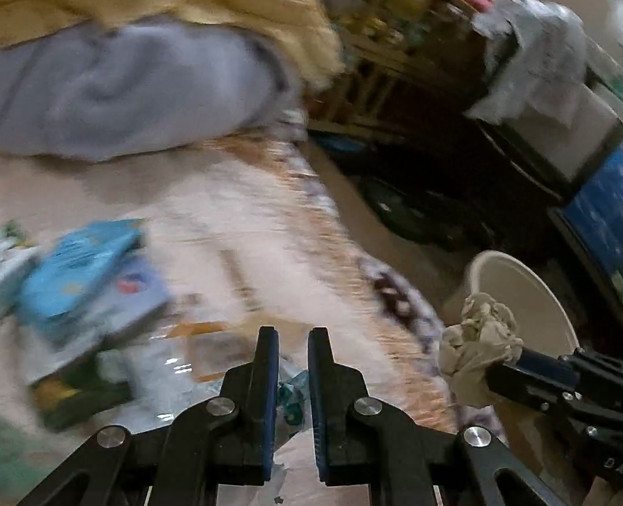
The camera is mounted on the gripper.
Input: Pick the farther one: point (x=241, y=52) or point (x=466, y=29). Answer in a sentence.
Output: Of the two, point (x=241, y=52) and point (x=466, y=29), the farther is point (x=466, y=29).
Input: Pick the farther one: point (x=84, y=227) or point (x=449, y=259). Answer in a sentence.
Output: Of the two, point (x=84, y=227) and point (x=449, y=259), the farther is point (x=449, y=259).
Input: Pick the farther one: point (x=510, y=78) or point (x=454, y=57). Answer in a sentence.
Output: Of the two, point (x=510, y=78) and point (x=454, y=57), the farther is point (x=454, y=57).
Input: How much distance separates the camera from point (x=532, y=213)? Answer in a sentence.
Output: In camera coordinates, point (x=532, y=213) has a depth of 119.0 cm.
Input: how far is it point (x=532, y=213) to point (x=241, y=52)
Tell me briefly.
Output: Straight-line distance, point (x=532, y=213) to point (x=241, y=52): 127.7 cm.
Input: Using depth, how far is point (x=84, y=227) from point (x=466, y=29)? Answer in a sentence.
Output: The distance from point (x=84, y=227) to point (x=466, y=29) is 131.3 cm.
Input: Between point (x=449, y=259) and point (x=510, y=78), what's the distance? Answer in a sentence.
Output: The distance from point (x=449, y=259) to point (x=510, y=78) is 71.8 cm.
